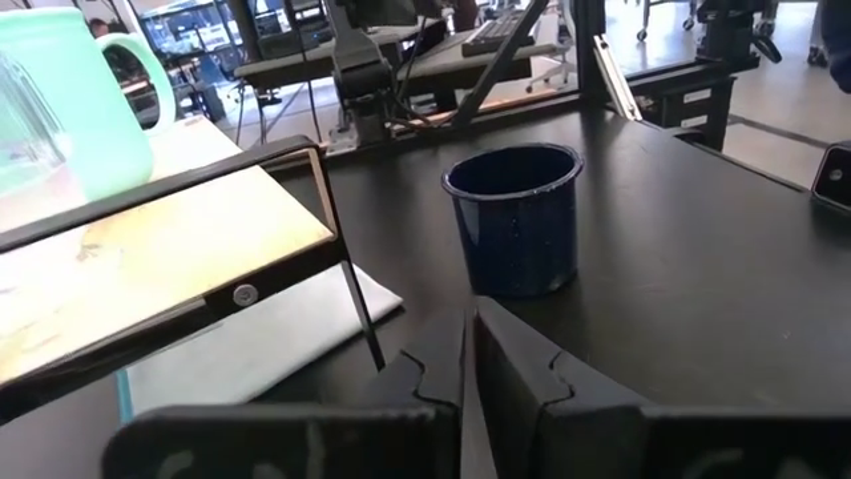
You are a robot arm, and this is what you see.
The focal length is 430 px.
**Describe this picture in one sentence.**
A black gripper points at a dark blue cup on a dark tabletop, with a small raised shelf on the left and a busy workspace with desks and equipment behind.

**Quick question, how long is the mug at pixel column 516, row 218? (Unit: cm) A rough figure will do. Answer in JSON.**
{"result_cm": 12}

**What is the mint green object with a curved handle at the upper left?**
It is a mug.

**Any idea how wide the mug at pixel column 516, row 218 is? (Unit: cm) A rough figure will do. Answer in JSON.**
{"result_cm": 8}

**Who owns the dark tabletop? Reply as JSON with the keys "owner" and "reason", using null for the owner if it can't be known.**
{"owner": null, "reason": "The photo does not show who owns it."}

